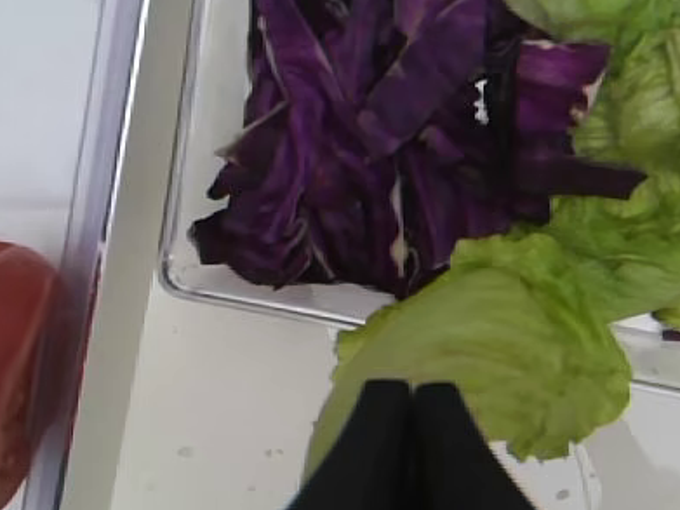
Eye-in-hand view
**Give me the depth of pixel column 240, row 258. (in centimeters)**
Close to 26.6 centimeters.

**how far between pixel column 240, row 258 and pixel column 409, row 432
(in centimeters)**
About 17.0 centimeters.

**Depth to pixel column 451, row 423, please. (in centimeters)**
Roughly 10.3 centimeters.

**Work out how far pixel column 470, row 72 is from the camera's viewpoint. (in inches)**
That's 10.0 inches.

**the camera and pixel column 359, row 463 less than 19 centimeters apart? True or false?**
True.

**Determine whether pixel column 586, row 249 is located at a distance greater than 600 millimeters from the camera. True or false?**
False.

